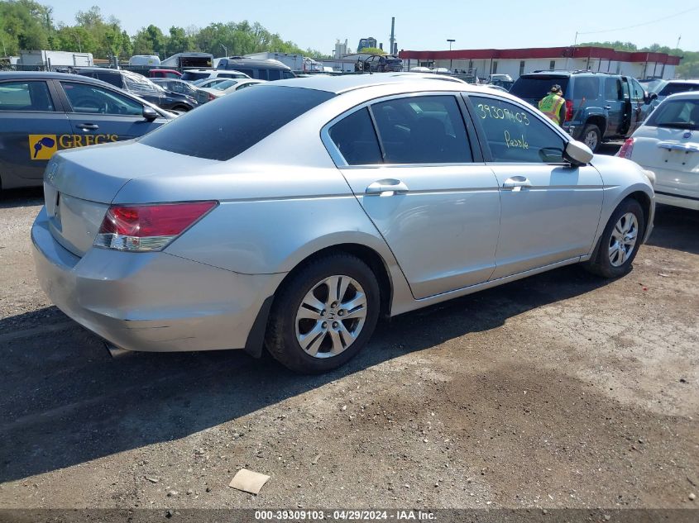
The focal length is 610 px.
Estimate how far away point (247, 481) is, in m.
2.723
